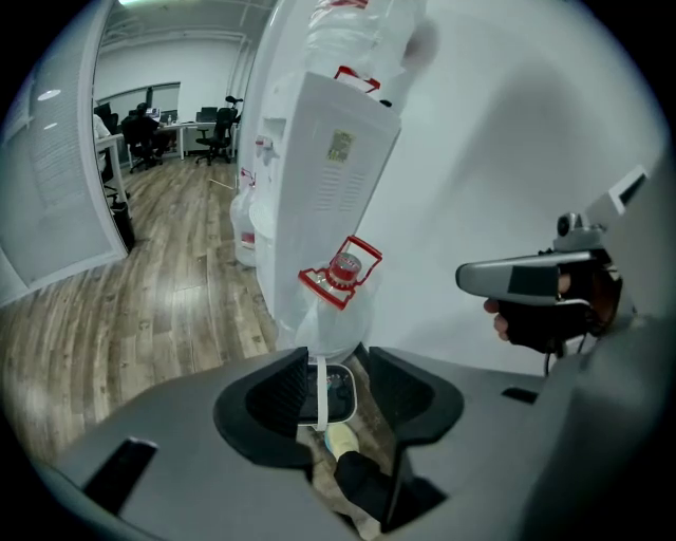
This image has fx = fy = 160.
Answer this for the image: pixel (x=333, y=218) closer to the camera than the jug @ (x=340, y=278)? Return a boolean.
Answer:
False
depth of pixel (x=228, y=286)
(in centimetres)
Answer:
Estimated at 76.5 centimetres.
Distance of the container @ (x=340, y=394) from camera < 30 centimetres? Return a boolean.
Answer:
False
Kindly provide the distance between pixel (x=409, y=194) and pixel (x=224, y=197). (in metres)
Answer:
Around 1.863 metres.
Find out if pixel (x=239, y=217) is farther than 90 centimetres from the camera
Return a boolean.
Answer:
False
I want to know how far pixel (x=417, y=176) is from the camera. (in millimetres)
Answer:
It's 337 millimetres away.
